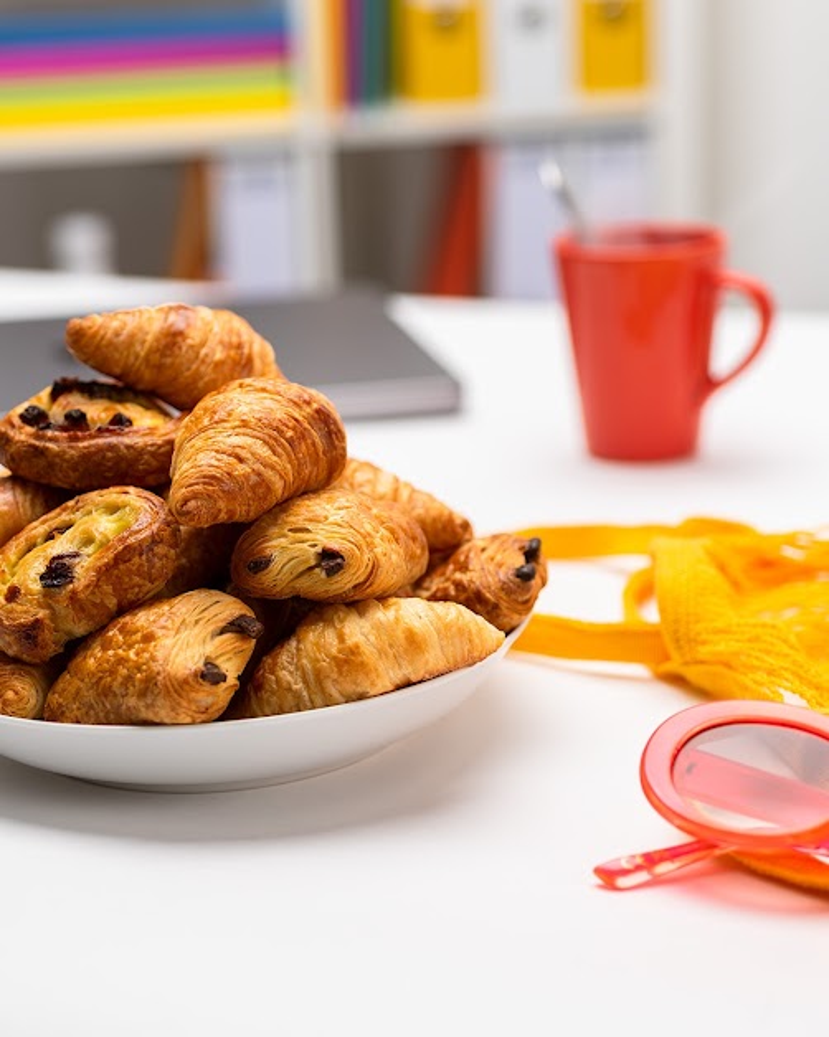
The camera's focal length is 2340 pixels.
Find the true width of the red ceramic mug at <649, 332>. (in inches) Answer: 3.6 inches
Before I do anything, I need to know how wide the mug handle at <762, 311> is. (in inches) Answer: 1.2 inches
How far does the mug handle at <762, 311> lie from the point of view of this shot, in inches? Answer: 43.4 inches
